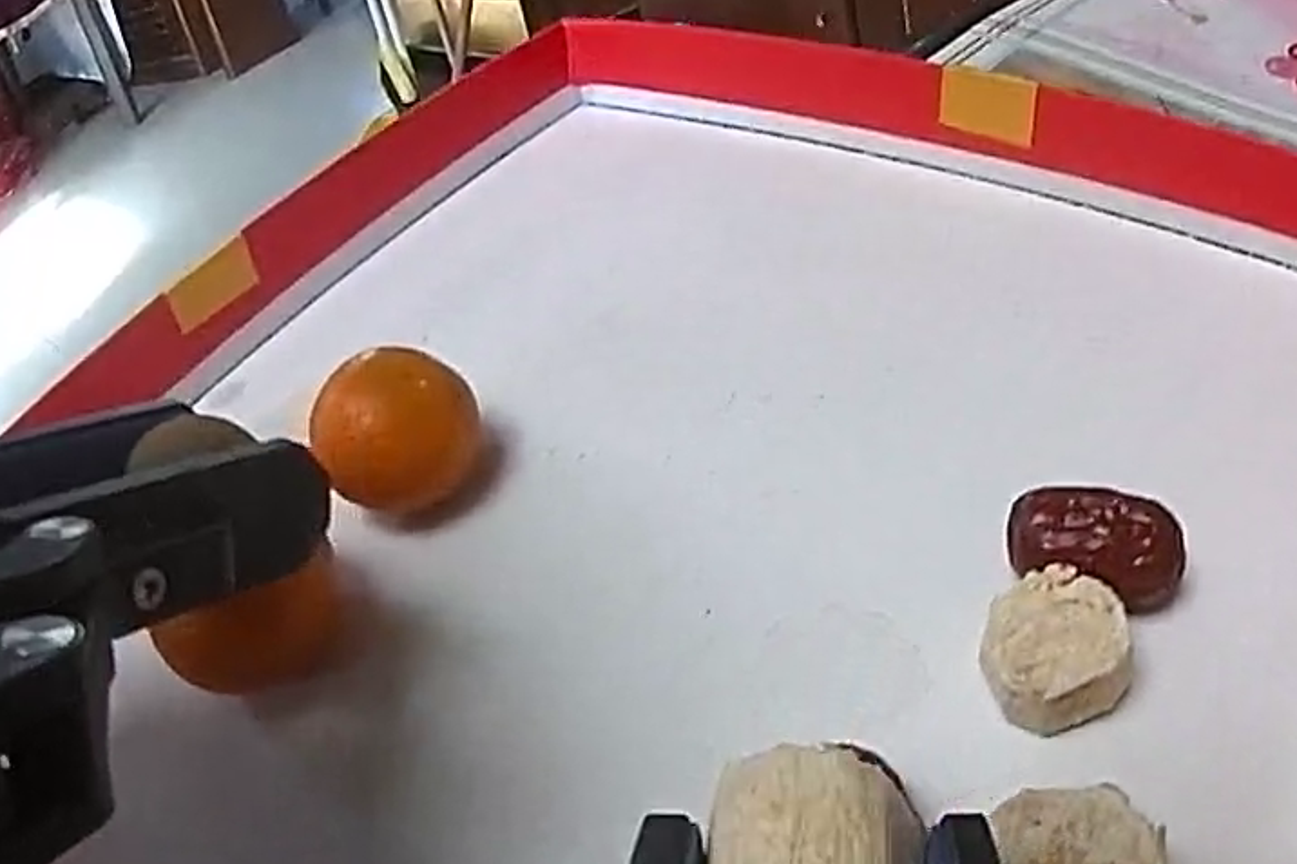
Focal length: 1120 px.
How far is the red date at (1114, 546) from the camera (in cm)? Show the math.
Physical span ~ 2.8 cm
Edge pixels: (1009, 512), (1184, 570)
Span in pixels = sqrt((1184 - 1009)**2 + (570 - 512)**2) = 184 px
Depth = focal length * physical span / span in pixels = 1120 * 2.8 / 184 = 17.0 cm
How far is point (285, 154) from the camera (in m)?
2.342
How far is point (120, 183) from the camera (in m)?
2.507
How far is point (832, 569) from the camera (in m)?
0.180
